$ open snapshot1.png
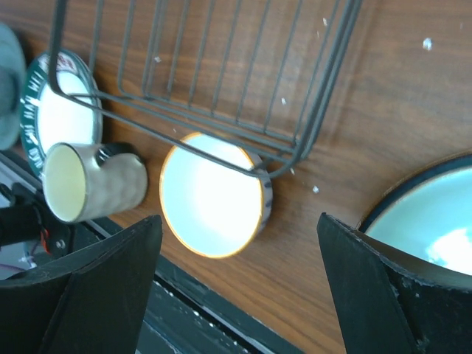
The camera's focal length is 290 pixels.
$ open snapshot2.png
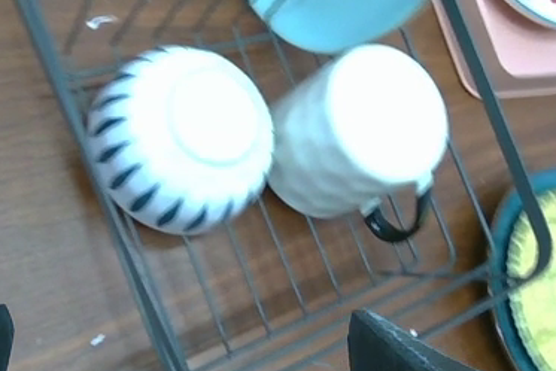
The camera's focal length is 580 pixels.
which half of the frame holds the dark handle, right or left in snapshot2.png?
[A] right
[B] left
[A] right
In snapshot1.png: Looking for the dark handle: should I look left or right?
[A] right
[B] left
[B] left
